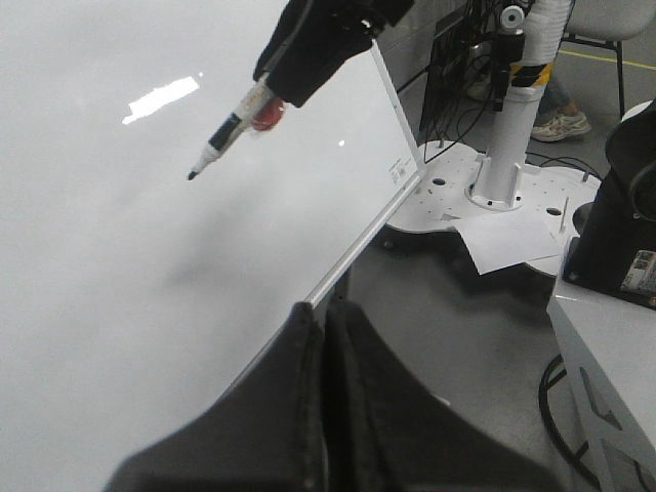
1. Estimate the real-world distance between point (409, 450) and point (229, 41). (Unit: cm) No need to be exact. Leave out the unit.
53
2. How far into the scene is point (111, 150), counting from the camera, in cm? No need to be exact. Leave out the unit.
42
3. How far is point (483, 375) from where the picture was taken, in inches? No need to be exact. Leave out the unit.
56
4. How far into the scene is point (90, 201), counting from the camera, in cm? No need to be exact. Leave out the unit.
40
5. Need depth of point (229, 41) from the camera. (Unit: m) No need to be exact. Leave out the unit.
0.53
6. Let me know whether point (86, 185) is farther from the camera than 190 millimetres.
Yep.
